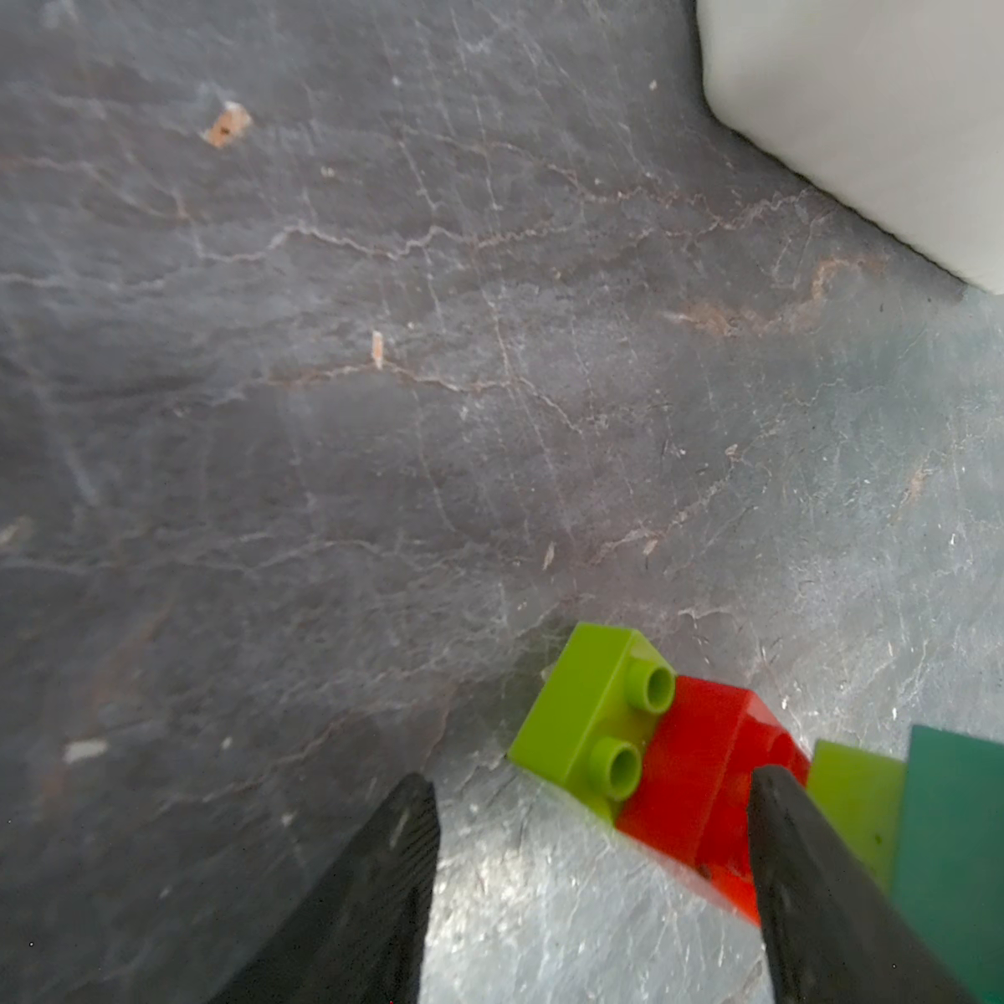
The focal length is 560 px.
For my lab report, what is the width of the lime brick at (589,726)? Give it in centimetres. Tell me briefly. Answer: The lime brick at (589,726) is roughly 2.3 cm across.
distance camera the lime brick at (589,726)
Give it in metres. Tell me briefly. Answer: From the lens, the lime brick at (589,726) is about 0.107 m away.
